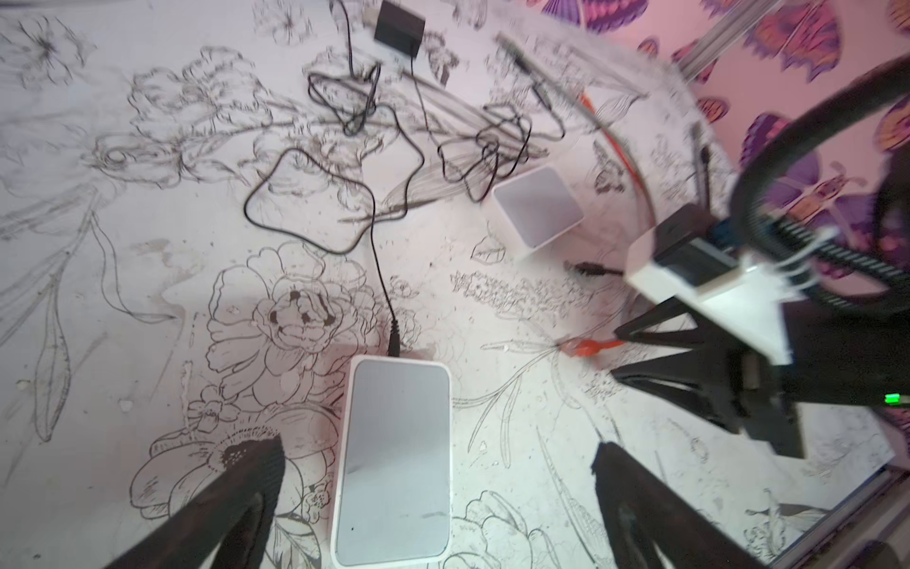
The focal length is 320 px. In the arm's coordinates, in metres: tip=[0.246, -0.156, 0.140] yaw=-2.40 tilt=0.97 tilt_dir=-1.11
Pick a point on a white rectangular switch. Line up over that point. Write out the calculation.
White rectangular switch: at (394, 463)
Where the gripper would land: (364, 455)
Error right in the picture ~ 0.018 m
Error up in the picture ~ -0.004 m
Picture right, in the arm's axes = (cos(yaw), sin(yaw)) = (cos(-2.40), sin(-2.40)) = (-0.737, -0.675)
Picture up, in the arm's axes = (-sin(yaw), cos(yaw)) = (0.675, -0.737)
Move = error right * picture right + error up * picture up = 0.018 * (-0.737, -0.675) + (-0.004) * (0.675, -0.737) = (-0.016, -0.009) m
Goal = tip + move = (0.246, -0.156) + (-0.016, -0.009) = (0.230, -0.165) m
Distance to move = sqrt((-0.016)**2 + (-0.009)**2) = 0.018 m
Lined up already (within 0.02 m)? 0.018 < 0.02, so yes
